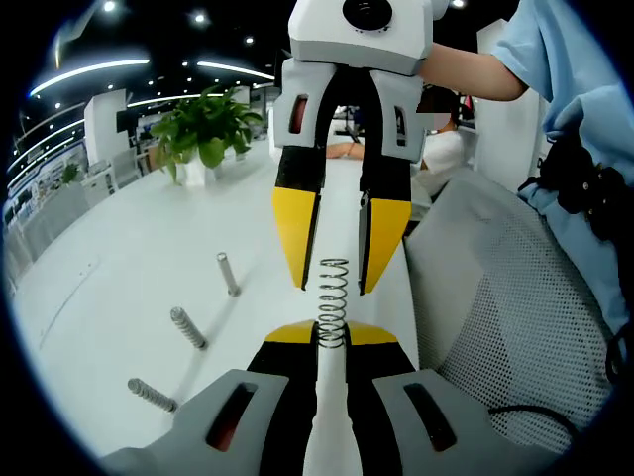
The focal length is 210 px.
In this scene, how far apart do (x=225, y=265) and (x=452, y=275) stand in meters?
0.264

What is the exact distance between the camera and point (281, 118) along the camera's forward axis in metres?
0.100

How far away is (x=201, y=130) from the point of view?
0.443 metres

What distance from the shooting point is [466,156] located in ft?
2.596

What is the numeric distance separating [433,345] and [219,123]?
25.56 inches

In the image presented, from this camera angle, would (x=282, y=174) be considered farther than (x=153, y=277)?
No

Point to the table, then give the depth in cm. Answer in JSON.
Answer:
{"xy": [150, 259], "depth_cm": 27.4}

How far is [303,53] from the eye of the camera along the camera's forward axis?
0.288ft

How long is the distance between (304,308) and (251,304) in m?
0.064

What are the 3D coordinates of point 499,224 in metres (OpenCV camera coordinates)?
(0.198, -0.008, 0.177)

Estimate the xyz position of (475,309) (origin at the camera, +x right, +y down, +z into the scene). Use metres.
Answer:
(0.161, 0.085, 0.172)

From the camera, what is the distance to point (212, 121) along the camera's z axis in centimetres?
44.4

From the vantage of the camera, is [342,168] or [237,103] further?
[342,168]

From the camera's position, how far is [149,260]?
0.271m

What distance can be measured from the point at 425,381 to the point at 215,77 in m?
6.514

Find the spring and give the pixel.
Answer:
(337, 294)

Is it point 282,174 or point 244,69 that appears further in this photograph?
point 244,69

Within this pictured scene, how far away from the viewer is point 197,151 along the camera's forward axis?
480 millimetres

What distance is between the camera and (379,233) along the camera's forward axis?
3.86 inches
